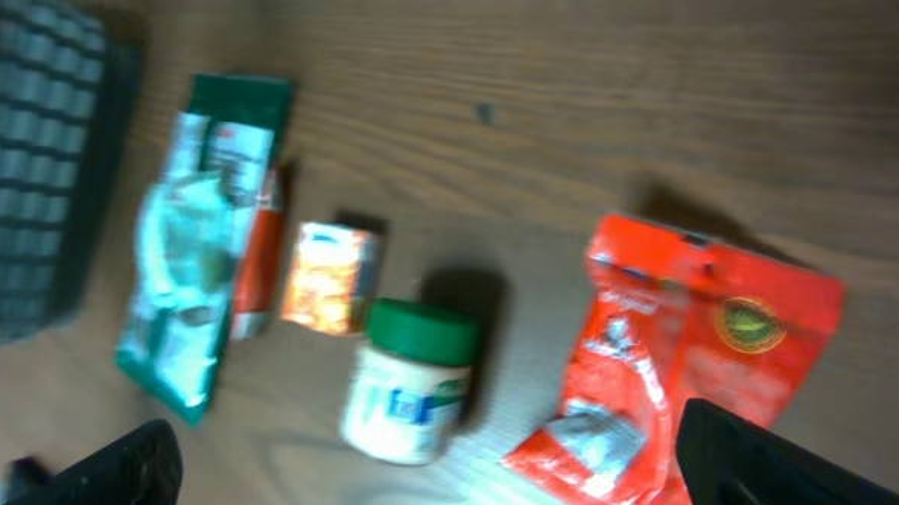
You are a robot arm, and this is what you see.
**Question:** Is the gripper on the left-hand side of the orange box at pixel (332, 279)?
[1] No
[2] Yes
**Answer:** [1]

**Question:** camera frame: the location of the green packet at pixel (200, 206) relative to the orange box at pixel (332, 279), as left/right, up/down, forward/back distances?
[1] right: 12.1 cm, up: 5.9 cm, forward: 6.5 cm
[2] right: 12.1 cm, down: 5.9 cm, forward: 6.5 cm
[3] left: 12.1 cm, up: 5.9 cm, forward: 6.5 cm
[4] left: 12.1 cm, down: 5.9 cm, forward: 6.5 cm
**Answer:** [3]

